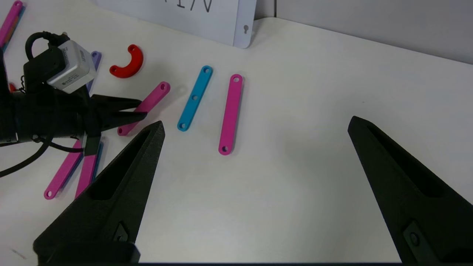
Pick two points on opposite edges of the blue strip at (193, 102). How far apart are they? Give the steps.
True span ≈ 11.9 cm
Edge pixels: (181, 130), (209, 66)
Span in pixels = sqrt((209 - 181)^2 + (130 - 66)^2) = 70 px
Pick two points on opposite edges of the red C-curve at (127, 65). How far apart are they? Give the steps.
True span ≈ 6.4 cm
Edge pixels: (117, 77), (141, 50)
Span in pixels = sqrt((141 - 117)^2 + (77 - 50)^2) = 36 px
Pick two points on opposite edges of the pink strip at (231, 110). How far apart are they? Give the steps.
True span ≈ 13.4 cm
Edge pixels: (224, 154), (237, 74)
Span in pixels = sqrt((237 - 224)^2 + (154 - 74)^2) = 81 px
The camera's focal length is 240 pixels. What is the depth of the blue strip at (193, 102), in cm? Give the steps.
Depth = focal length * true span / span in pixels = 240 * 11.9 / 70 = 40.8 cm
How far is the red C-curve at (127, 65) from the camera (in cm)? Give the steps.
Depth = focal length * true span / span in pixels = 240 * 6.4 / 36 = 42.7 cm
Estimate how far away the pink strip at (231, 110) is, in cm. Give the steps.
Depth = focal length * true span / span in pixels = 240 * 13.4 / 81 = 39.7 cm
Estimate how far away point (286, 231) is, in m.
0.334
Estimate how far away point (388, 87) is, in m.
0.362
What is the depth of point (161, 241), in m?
0.356
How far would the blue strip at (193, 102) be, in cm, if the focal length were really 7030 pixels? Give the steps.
Depth = focal length * true span / span in pixels = 7030 * 11.9 / 70 = 1195.1 cm
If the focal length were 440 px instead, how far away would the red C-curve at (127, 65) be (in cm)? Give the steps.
Depth = focal length * true span / span in pixels = 440 * 6.4 / 36 = 78.2 cm
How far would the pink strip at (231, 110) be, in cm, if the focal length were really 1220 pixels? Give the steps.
Depth = focal length * true span / span in pixels = 1220 * 13.4 / 81 = 201.8 cm
